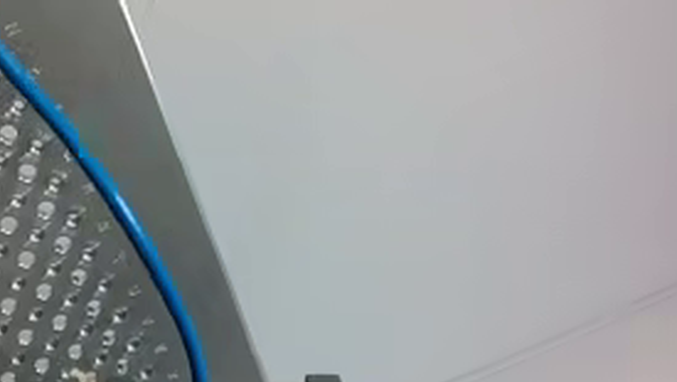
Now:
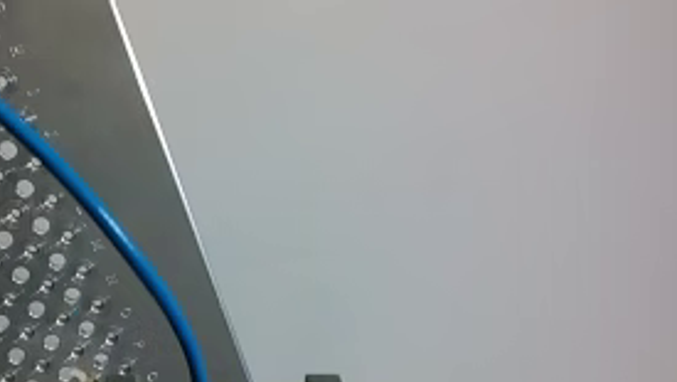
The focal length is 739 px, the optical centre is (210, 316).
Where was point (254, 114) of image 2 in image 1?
out of view
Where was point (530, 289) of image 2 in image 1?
[493, 128]
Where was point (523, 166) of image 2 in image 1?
out of view
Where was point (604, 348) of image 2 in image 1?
[564, 190]
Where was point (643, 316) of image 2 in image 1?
[605, 156]
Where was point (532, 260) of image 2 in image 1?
[497, 95]
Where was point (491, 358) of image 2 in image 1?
[450, 202]
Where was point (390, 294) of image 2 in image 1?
[348, 129]
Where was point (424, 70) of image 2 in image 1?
out of view
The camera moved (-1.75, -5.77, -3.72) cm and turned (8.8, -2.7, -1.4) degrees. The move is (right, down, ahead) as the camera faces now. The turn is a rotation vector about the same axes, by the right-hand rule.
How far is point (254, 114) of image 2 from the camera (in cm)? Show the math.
Match in image 1: out of view, so can't triangulate
Depth ≈ 88.3 cm
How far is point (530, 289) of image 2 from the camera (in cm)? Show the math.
Match in image 1: (493, 128)
Lens distortion: small
Without the rotation = (493, 128) rotated by (-8.8, 2.7, 1.4) degrees = (529, 250)
Shift in y = 250 - 289 = -39 px
Pixels from centre = 250 - 316 = -66 px
Depth = (focal length · move down - pixels from centre · move ahead) / shift = (739 · (-5.77) - (-66) · (-3.72)) / (-39) = (-4264.03 - 245.52) / (-39) = -4509.55 / (-39) = 115.6 cm
